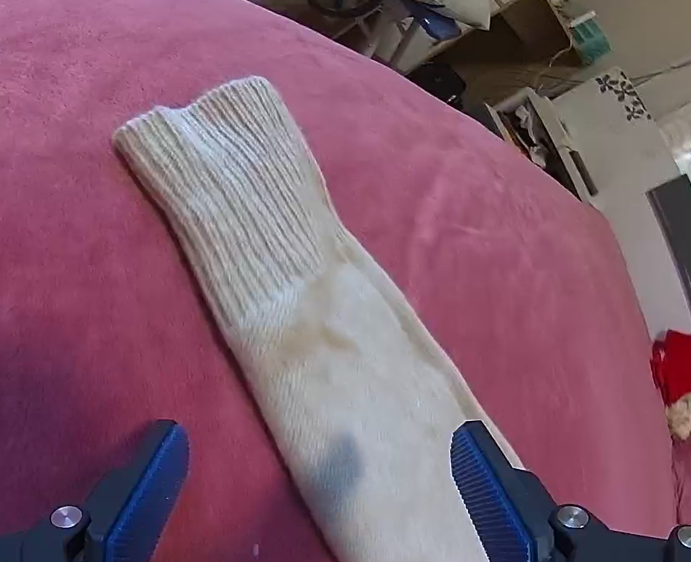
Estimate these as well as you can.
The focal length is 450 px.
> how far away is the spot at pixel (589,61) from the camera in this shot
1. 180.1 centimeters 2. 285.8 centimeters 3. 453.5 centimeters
1
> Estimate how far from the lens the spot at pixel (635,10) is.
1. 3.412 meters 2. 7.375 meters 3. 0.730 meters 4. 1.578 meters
4
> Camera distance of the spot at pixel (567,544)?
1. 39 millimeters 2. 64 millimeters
2
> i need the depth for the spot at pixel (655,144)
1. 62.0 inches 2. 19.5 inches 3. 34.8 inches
1
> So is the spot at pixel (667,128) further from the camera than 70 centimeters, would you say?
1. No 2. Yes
2
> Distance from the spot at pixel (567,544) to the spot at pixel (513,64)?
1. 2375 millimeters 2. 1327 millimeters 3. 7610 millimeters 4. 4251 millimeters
1
